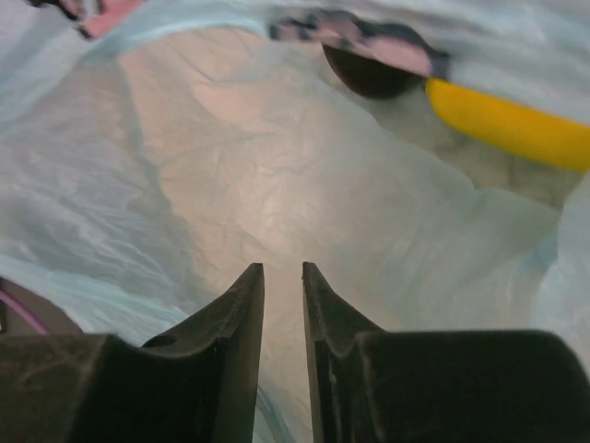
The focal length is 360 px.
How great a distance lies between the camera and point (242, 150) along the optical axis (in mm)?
311

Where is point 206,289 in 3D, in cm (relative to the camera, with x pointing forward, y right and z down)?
(31.1, -7.8, 5.7)

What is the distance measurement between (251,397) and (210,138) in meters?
0.27

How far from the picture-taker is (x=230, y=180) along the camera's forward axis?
314 millimetres

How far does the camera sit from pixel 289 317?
265 millimetres

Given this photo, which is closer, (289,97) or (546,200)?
(546,200)

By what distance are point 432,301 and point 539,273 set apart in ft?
0.18

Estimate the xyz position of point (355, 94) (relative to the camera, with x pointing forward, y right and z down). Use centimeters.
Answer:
(25.2, 4.0, -9.0)

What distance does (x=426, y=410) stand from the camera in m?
0.03

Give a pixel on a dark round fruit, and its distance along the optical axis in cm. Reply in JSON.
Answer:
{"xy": [369, 74], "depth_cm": 23.3}

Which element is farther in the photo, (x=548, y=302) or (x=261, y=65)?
(x=261, y=65)

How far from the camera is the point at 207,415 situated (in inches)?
2.44

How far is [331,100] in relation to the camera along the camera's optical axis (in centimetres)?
26.2

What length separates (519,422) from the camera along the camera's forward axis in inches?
1.15

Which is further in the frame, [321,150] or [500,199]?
[321,150]

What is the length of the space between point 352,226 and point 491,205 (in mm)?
84

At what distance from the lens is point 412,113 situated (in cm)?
22.4

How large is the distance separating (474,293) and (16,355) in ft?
0.67

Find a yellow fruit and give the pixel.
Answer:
(511, 125)
